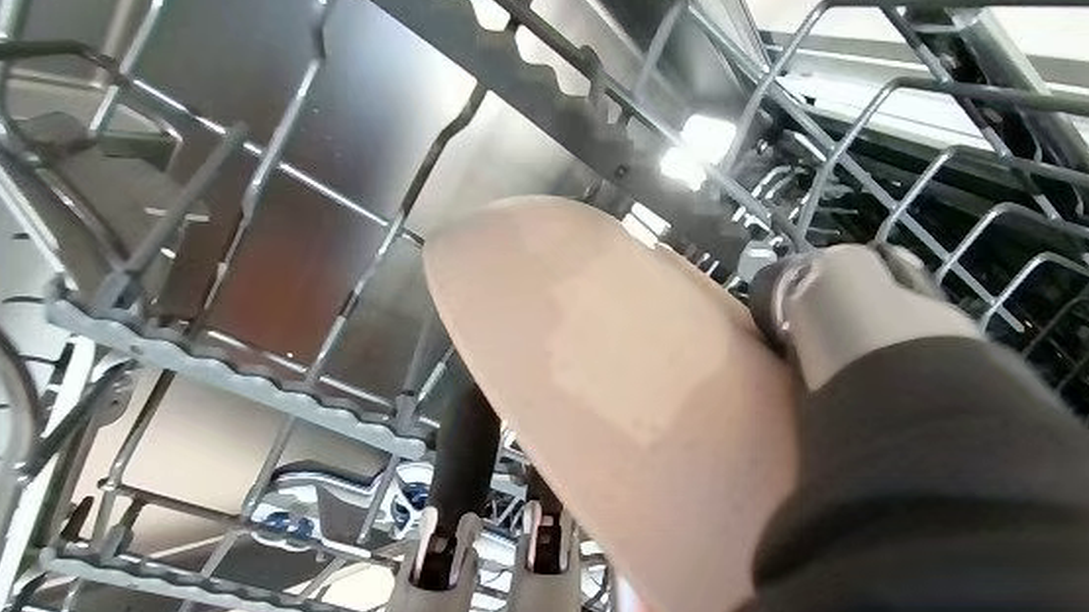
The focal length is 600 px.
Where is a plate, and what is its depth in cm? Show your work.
Location: (605, 379)
Edge pixels: (541, 475), (750, 315)
Span in the image = sqrt((750 - 541)**2 + (475 - 315)**2) = 263 px
Real span ~ 4.0 cm
Depth = focal length * real span / span in the image = 600 * 4.0 / 263 = 9.1 cm
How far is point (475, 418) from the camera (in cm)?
11.6
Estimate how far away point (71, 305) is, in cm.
12.2
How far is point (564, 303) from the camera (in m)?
0.09
